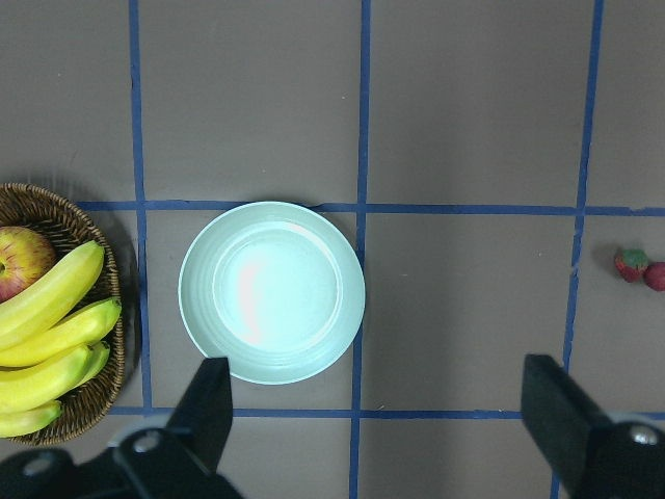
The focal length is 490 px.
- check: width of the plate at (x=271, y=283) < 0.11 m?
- No.
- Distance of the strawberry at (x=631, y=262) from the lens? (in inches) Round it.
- 20 in.
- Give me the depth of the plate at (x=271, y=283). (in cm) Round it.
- 53 cm.
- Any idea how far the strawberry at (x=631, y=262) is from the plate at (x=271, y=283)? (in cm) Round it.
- 38 cm.
